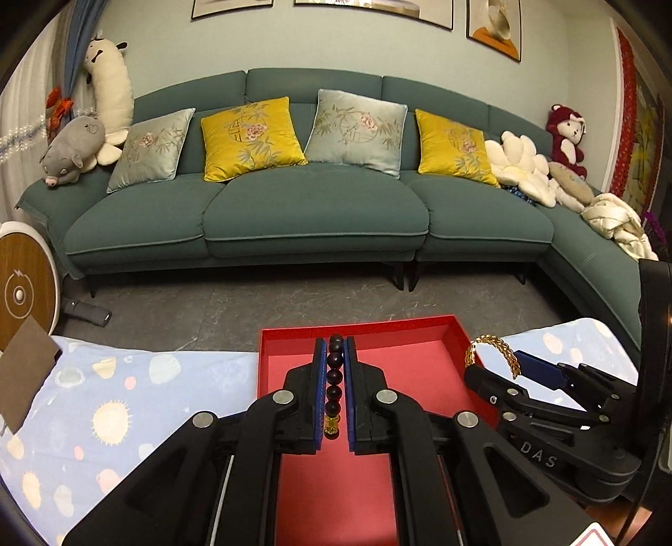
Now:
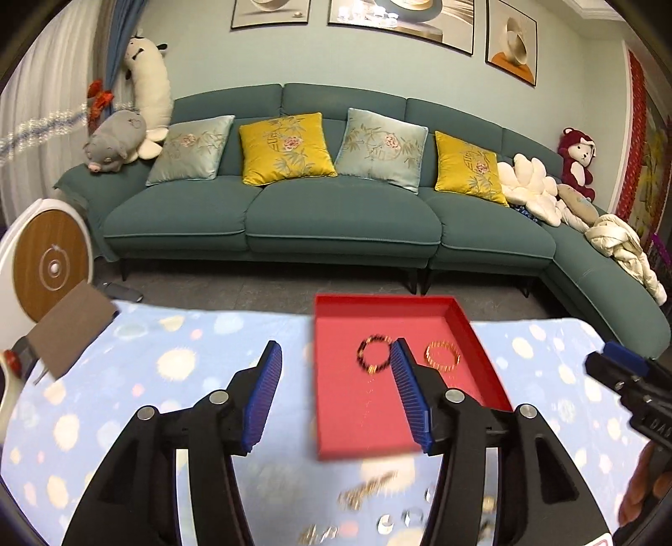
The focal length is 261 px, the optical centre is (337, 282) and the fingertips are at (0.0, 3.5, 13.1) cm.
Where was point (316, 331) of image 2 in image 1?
[264, 376]
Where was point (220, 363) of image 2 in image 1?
[156, 421]
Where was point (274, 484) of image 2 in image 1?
out of view
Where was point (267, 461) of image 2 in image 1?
out of view
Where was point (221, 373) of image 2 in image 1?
[156, 436]
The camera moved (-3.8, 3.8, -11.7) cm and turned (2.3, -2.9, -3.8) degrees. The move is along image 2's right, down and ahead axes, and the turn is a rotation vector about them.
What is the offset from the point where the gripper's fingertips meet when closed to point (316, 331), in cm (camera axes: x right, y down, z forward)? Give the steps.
Same point in image 1: (264, 376)
Lens distortion: too large to triangulate
Depth by eye ≈ 39.4 cm
Right of the camera = (x − centre x) × depth / focal length = (316 − 337) × 39.4 / 261 = -3.2 cm
Down from the camera = (y − centre y) × depth / focal length = (331 − 282) × 39.4 / 261 = 7.4 cm
Offset = (right, down, depth) − fingertips = (-3.2, 7.4, 39.4) − (0.0, 3.5, 13.1) = (-3.2, 3.9, 26.3) cm
Is that point where the fingertips would close? no
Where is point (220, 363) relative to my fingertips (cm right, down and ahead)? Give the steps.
Same point in image 1: (156, 421)
Lens distortion: too large to triangulate
Depth by eye ≈ 32.6 cm
Right of the camera ≈ -16.3 cm
Down from the camera ≈ 11.3 cm
Offset = (right, down, depth) − fingertips = (-16.3, 11.3, 32.6) − (0.0, 3.5, 13.1) = (-16.3, 7.8, 19.5) cm
Is that point where the fingertips would close? no
